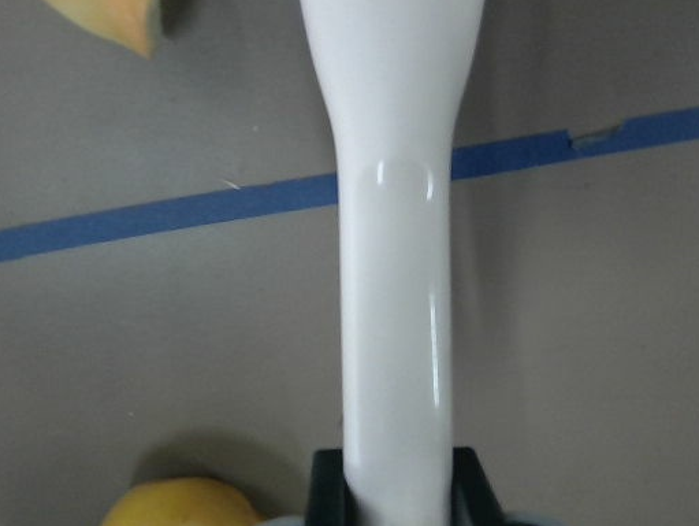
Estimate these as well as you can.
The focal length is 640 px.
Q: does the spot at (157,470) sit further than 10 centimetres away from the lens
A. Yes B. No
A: A
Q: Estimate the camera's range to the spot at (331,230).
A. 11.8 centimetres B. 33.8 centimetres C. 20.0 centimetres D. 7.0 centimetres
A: C
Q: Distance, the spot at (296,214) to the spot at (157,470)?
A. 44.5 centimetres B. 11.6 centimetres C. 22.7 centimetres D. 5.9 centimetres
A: B
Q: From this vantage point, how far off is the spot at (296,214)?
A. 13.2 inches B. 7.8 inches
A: B
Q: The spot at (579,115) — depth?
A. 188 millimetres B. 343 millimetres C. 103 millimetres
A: A
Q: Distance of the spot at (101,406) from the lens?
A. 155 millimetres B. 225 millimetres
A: B
